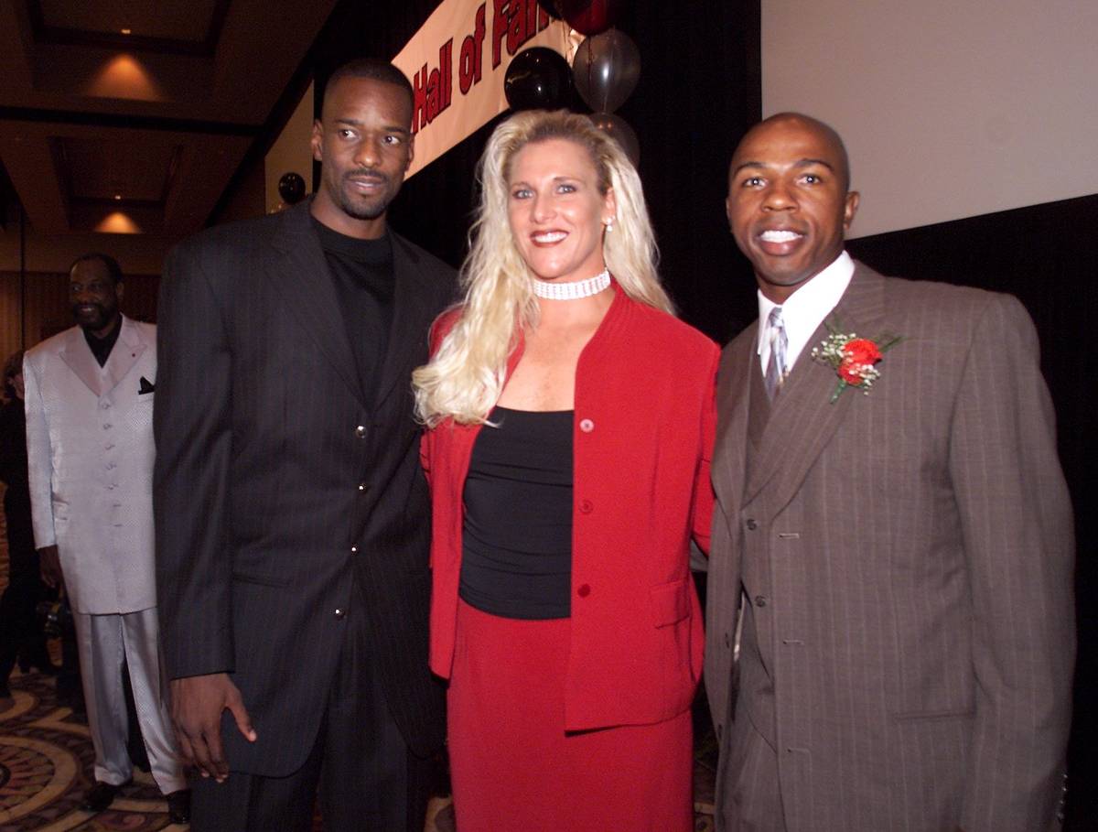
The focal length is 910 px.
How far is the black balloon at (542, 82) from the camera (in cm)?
386.5
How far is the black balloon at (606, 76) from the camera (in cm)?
349.6
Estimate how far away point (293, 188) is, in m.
8.375
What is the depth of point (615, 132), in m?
3.342
